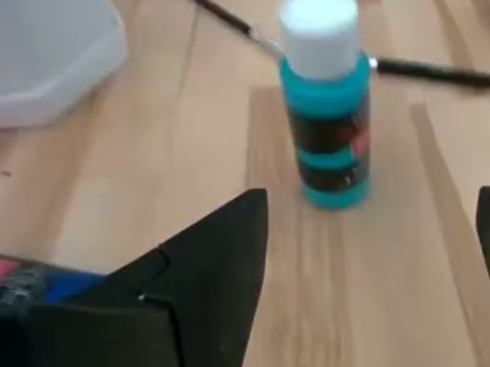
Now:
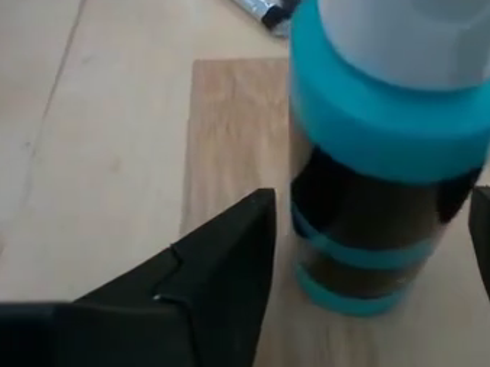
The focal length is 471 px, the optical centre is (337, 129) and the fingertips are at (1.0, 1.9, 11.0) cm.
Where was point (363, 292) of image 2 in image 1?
[335, 187]
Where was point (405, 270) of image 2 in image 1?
[351, 168]
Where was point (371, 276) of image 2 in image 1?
[334, 173]
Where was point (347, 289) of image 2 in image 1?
[325, 186]
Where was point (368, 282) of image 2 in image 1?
[334, 178]
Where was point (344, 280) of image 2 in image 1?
[320, 179]
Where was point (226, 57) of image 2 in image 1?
[268, 84]
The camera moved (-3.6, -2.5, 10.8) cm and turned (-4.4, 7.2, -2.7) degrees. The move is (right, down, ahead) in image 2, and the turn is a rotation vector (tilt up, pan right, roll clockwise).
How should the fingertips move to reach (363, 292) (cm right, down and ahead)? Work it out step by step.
In image 1: (335, 187)
Lens distortion: small
Corrected for the turn = (335, 187) rotated by (4.4, -7.2, 2.7) degrees = (274, 149)
Shift in y = 149 - 292 = -143 px
Pixels from centre = 149 - 129 = 20 px
Depth = (focal length * move down - pixels from centre * move ahead) / shift = (471 * (-2.5) - 20 * 10.8) / (-143) = (-1177.5 - 216) / (-143) = -1393.5 / (-143) = 9.7 cm
Right of the camera = (x - centre x) * depth / focal length = (363 - 337) * 9.7 / 471 = 0.5 cm
Down from the camera = (y - centre y) * depth / focal length = (292 - 129) * 9.7 / 471 = 3.4 cm
Offset = (right, down, depth) - fingertips = (0.5, 3.4, 9.7) - (1.0, 1.9, 11.0) = (-0.5, 1.5, -1.3) cm
Between the fingers? maybe
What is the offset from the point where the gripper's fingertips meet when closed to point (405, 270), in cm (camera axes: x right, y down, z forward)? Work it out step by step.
In image 1: (351, 168)
Lens distortion: small
Corrected for the turn = (351, 168) rotated by (4.4, -7.2, 2.7) degrees = (291, 131)
Shift in y = 131 - 270 = -139 px
Pixels from centre = 131 - 129 = 2 px
Depth = (focal length * move down - pixels from centre * move ahead) / shift = (471 * (-2.5) - 2 * 10.8) / (-139) = (-1177.5 - 21.6) / (-139) = -1199.1 / (-139) = 8.6 cm
Right of the camera = (x - centre x) * depth / focal length = (405 - 337) * 8.6 / 471 = 1.2 cm
Down from the camera = (y - centre y) * depth / focal length = (270 - 129) * 8.6 / 471 = 2.6 cm
Offset = (right, down, depth) - fingertips = (1.2, 2.6, 8.6) - (1.0, 1.9, 11.0) = (0.2, 0.7, -2.4) cm
Between the fingers? yes
